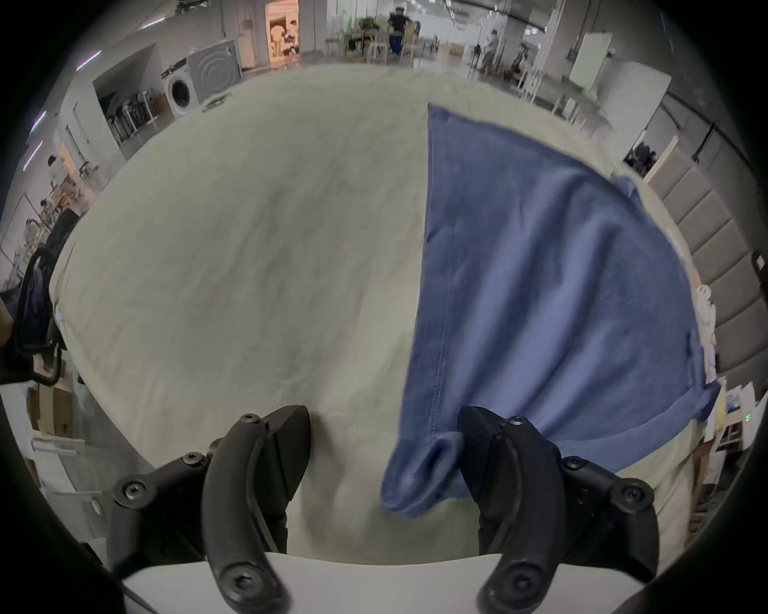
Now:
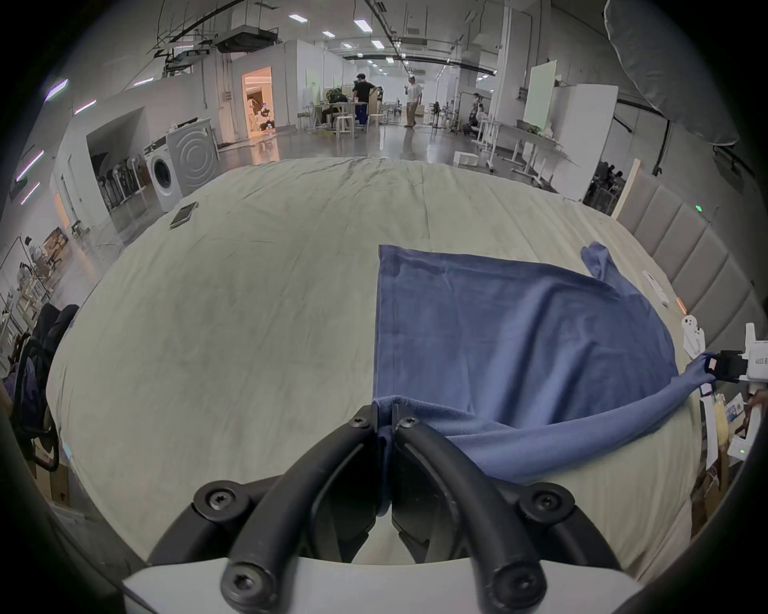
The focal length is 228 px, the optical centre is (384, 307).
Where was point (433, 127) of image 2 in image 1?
[472, 68]
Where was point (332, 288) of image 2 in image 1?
[384, 121]
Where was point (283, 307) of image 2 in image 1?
[334, 128]
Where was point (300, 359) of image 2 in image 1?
[352, 153]
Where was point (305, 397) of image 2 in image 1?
[356, 174]
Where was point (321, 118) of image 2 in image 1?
[350, 46]
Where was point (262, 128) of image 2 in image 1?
[285, 54]
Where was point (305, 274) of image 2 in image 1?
[355, 114]
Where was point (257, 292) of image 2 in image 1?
[306, 122]
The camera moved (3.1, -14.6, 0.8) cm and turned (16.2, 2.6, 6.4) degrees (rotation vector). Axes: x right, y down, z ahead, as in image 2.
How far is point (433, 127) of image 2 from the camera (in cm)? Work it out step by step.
Same point in image 1: (472, 68)
Lens distortion: too large to triangulate
Depth by eye: about 493.5 cm
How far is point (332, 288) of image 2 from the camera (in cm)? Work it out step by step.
Same point in image 1: (384, 121)
Lens distortion: too large to triangulate
Depth by eye: about 29.2 cm
